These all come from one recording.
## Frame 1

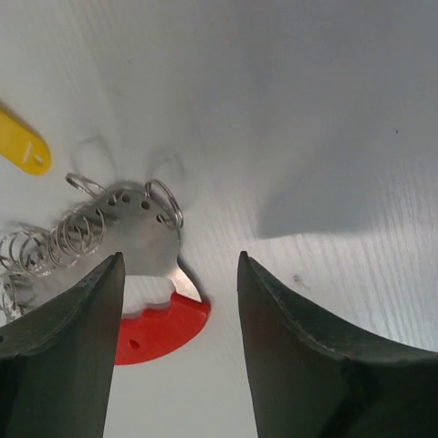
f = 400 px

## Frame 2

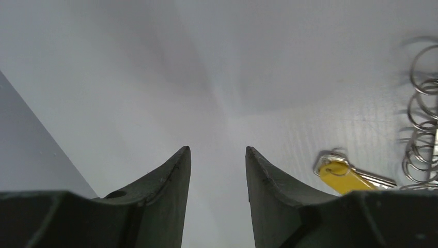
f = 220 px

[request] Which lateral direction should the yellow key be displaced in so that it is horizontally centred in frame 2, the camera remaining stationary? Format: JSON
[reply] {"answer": "left"}
